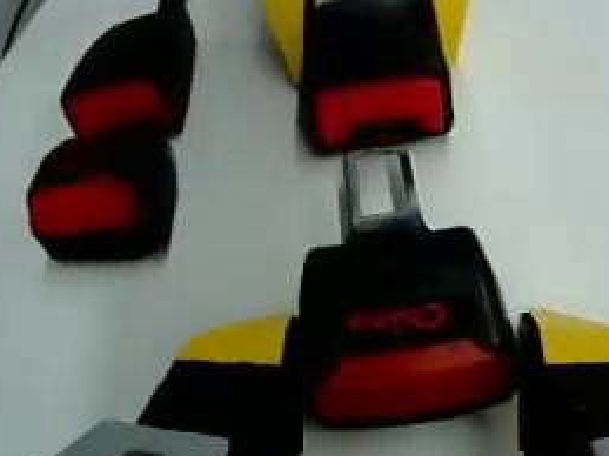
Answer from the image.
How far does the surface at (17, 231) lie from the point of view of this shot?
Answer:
19.3cm
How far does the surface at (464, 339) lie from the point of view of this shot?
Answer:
10.7cm
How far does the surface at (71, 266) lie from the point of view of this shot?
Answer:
17.6cm
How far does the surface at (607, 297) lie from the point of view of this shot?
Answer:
12.5cm
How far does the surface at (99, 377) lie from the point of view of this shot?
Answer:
14.8cm
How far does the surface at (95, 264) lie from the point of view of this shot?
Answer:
17.5cm
